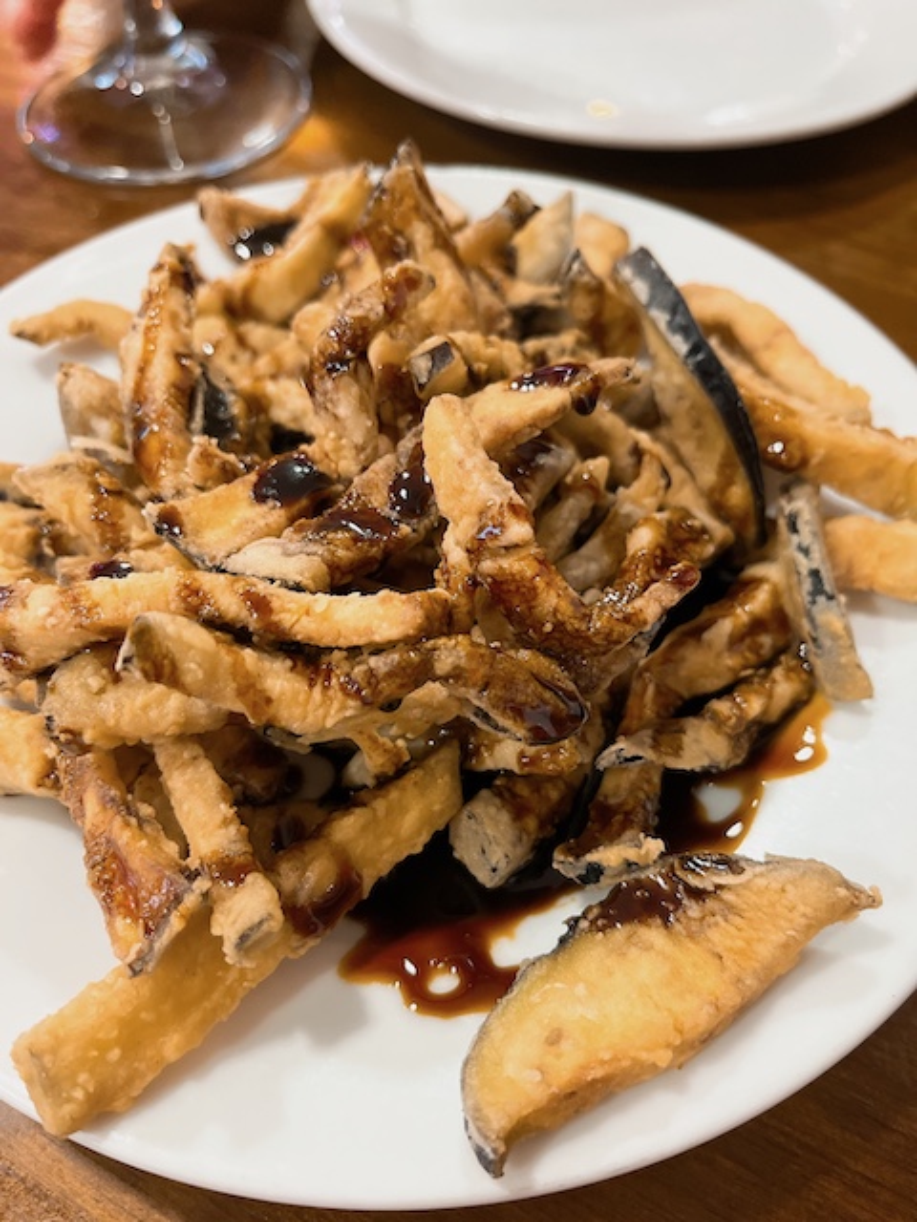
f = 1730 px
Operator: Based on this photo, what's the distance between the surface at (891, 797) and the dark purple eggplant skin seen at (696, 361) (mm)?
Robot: 93
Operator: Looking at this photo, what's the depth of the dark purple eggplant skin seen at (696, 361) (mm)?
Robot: 344
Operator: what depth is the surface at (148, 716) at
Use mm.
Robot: 297
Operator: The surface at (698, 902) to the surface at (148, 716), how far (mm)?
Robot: 100
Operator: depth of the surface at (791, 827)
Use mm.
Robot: 322
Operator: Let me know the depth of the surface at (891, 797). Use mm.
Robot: 321
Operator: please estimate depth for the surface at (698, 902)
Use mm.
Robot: 297
